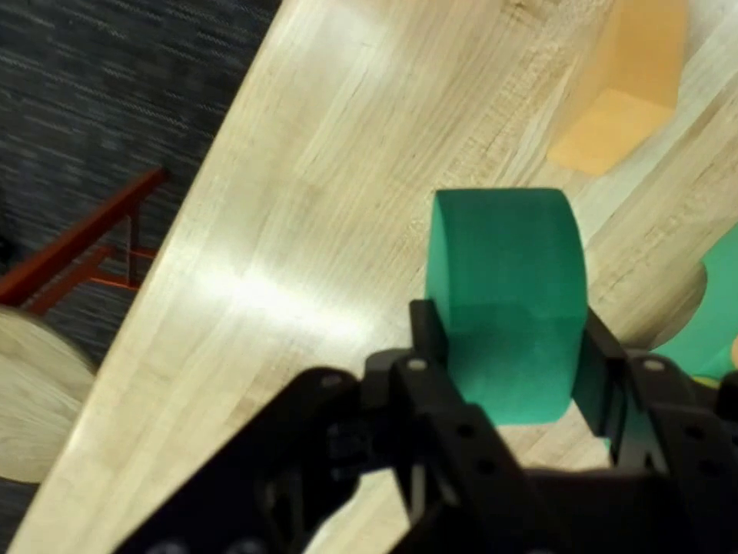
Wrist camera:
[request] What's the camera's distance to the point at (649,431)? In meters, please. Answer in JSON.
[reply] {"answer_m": 0.097}
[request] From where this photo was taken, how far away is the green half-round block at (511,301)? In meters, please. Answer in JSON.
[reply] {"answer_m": 0.142}
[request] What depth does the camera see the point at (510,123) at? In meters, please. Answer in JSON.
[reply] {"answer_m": 0.340}
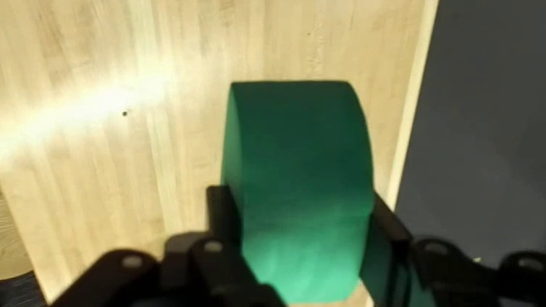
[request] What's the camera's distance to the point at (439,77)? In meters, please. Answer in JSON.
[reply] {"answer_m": 2.153}
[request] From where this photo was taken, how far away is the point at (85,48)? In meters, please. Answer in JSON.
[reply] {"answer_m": 0.595}
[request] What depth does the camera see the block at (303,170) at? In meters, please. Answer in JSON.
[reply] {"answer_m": 0.146}
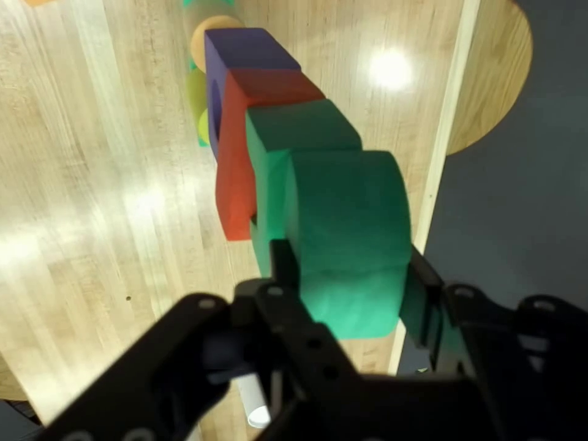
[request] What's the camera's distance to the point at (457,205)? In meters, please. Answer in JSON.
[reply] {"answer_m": 2.042}
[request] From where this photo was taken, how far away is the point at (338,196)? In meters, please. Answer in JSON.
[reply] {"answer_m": 0.149}
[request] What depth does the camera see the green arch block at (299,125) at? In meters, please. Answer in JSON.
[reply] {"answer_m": 0.179}
